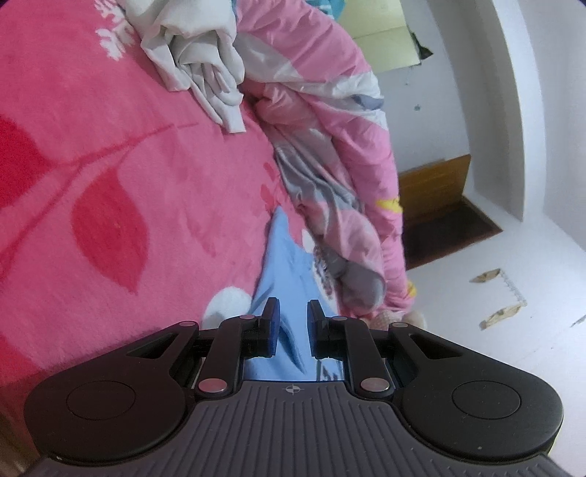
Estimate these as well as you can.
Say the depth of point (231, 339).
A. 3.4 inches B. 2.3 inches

A

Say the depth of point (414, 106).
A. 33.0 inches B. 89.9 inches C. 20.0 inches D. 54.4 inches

B

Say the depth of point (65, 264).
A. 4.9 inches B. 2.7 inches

B

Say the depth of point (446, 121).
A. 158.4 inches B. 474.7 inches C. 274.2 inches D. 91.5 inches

D

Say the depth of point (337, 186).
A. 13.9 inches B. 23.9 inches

B

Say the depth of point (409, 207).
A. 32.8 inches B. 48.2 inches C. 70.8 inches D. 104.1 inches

D

